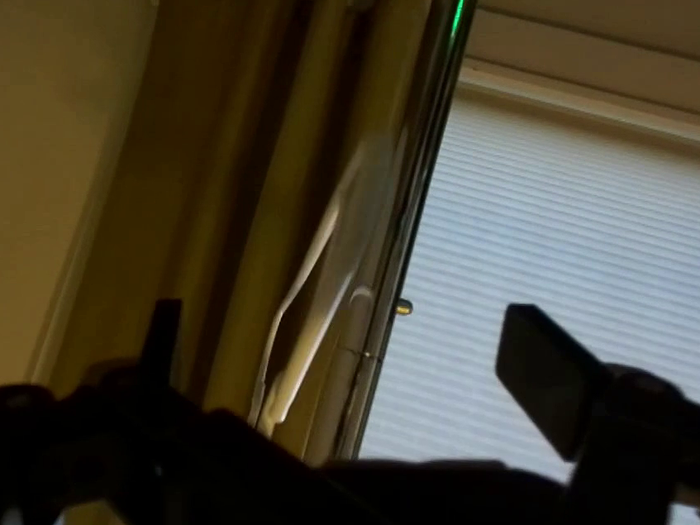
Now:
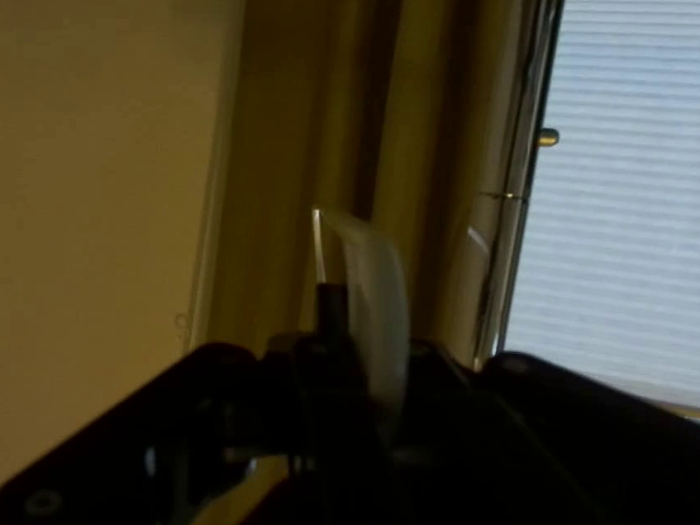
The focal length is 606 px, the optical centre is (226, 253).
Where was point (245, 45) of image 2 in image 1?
[127, 144]
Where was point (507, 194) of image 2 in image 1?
[366, 353]
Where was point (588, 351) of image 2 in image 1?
hidden
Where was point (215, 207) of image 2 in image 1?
[69, 294]
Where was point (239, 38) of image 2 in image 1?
[122, 136]
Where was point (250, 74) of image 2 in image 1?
[127, 172]
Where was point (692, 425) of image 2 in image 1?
on the gripper
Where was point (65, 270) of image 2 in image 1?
out of view
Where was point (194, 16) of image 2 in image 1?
[81, 105]
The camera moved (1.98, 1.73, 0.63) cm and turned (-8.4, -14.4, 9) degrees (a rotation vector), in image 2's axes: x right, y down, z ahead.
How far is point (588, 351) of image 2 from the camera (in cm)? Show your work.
In image 1: hidden, so can't triangulate
Estimated depth ≈ 102.4 cm
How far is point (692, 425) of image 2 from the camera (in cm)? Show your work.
In image 1: it moves with the camera, so can't triangulate
Estimated depth ≈ 10.3 cm
